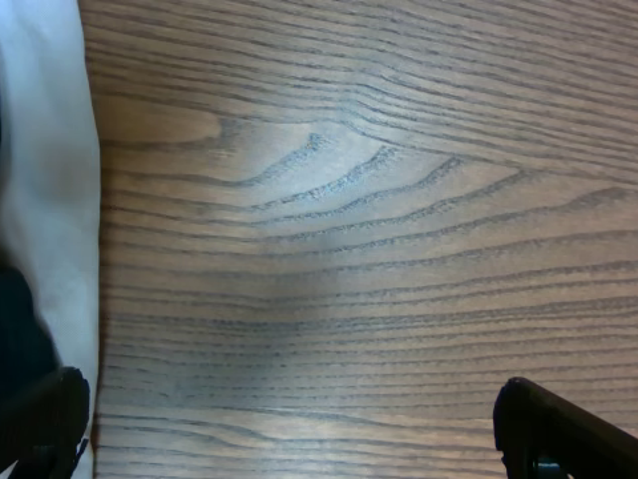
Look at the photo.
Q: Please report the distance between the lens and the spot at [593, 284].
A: Close to 8.3 in.
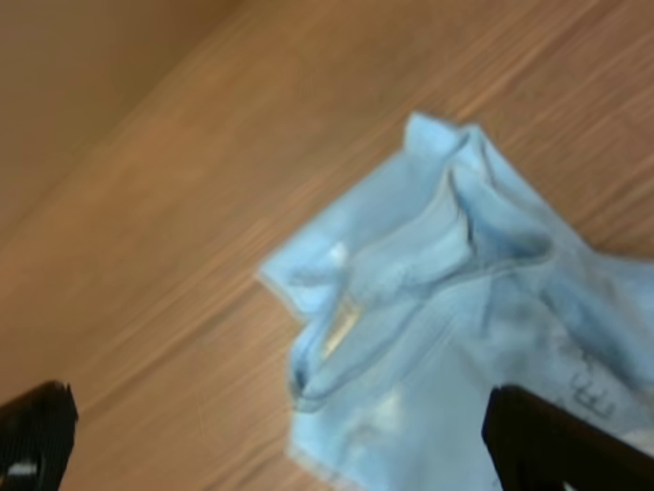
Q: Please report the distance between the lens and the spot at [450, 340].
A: Close to 10.4 in.
